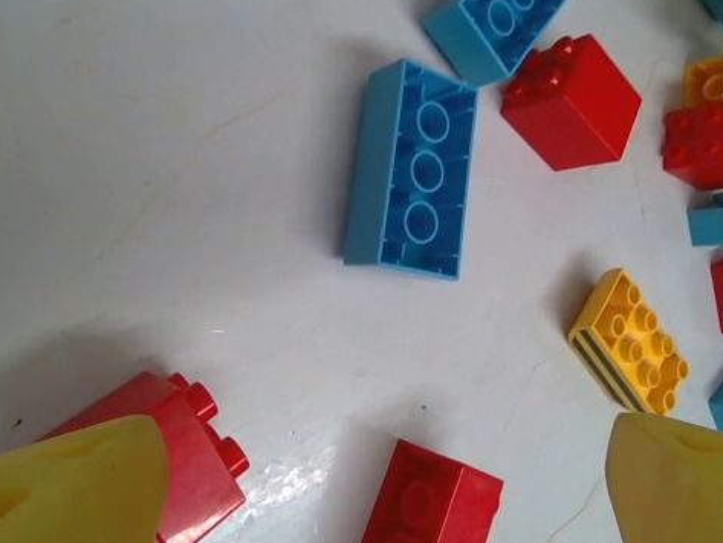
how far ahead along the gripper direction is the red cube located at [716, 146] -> Ignoring sideways offset, the red cube located at [716, 146] is ahead of the fingertips along the tool axis by 20 cm.
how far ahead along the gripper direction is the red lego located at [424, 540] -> Ignoring sideways offset, the red lego located at [424, 540] is ahead of the fingertips along the tool axis by 5 cm.
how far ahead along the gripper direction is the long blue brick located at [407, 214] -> Ignoring sideways offset, the long blue brick located at [407, 214] is ahead of the fingertips along the tool axis by 10 cm.
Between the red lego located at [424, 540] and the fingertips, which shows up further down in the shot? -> The red lego located at [424, 540] is further down in the shot.
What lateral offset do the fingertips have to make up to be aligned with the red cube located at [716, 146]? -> In the left-right direction, the red cube located at [716, 146] is displaced from the claw by 15 cm to the right.
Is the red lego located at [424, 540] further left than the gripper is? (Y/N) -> N
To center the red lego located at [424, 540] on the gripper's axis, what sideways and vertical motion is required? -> The alignment correction needed for the red lego located at [424, 540] in gripper coordinates is 1 cm to the right and 9 cm down.
